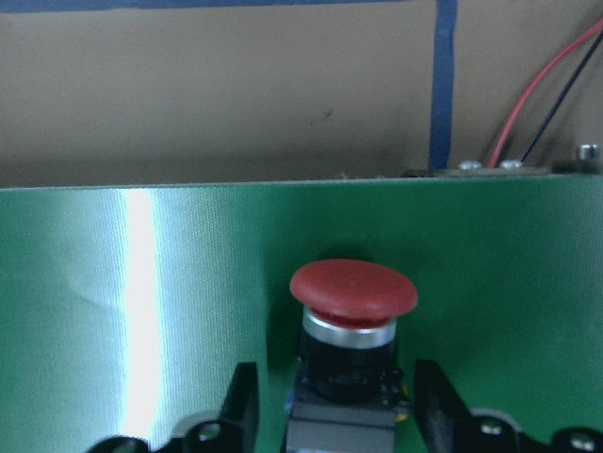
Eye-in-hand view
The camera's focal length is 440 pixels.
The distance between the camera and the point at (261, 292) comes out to sixteen centimetres.
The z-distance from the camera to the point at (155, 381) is seventeen centimetres.
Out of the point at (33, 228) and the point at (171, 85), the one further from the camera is the point at (171, 85).
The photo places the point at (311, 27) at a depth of twenty-one centimetres.
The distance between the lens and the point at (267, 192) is fifteen centimetres.
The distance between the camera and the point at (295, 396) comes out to fourteen centimetres.
